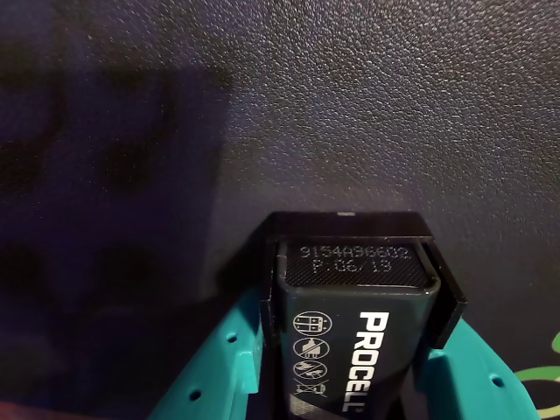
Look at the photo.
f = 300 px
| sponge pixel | not in frame |
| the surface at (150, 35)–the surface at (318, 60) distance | 48 mm |
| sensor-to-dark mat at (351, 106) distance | 92 mm |
